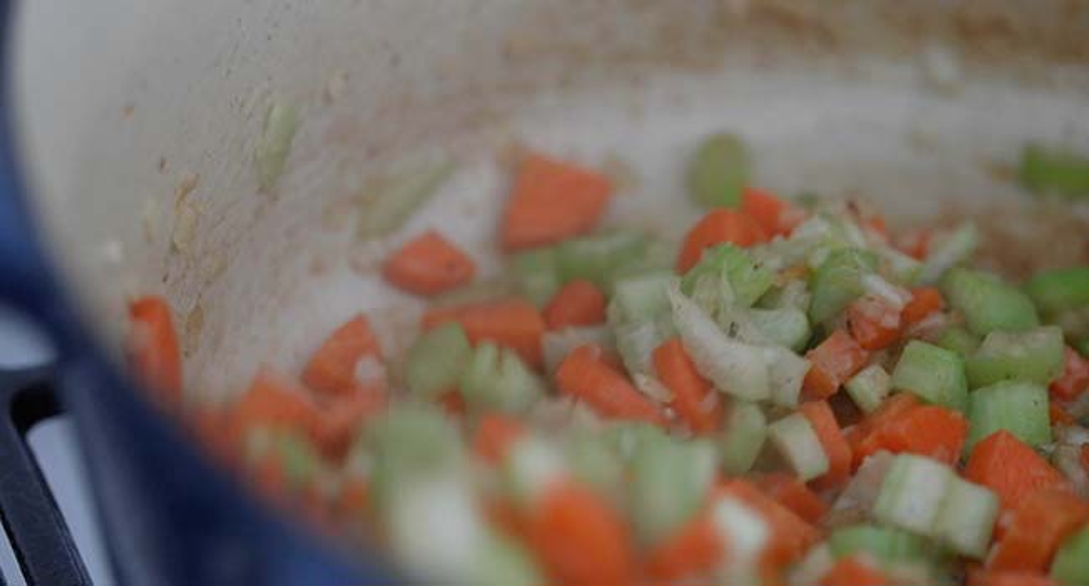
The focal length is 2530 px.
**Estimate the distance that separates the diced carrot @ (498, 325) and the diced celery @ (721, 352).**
4.1 cm

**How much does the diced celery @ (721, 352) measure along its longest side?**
1.8 cm

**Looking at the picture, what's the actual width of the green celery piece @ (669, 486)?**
0.8 cm

